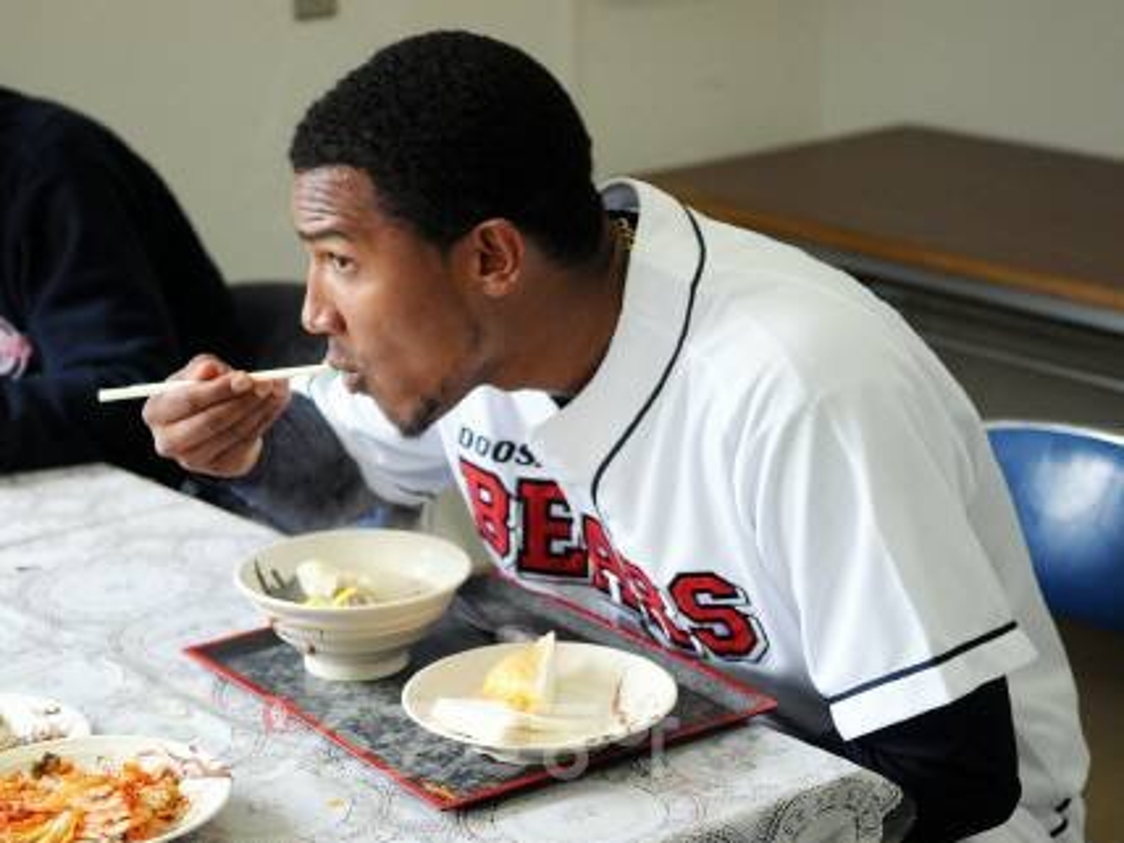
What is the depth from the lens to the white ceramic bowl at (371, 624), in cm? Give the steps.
Opposite edges: (234, 578), (468, 578)
True size across the line of sight ≈ 16.8 cm
Size in pixels = 468 - 234 = 234 px
Focal length ≈ 1980 px
Distance = focal length × true size / size in pixels = 1980 × 16.8 / 234 = 142.2 cm
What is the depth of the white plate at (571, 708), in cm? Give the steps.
Opposite edges: (403, 710), (677, 694)
True size across the line of sight ≈ 18.5 cm
Size in pixels = √((677 - 403)² + (710 - 694)²) = 274 px
Distance = focal length × true size / size in pixels = 1980 × 18.5 / 274 = 133.7 cm
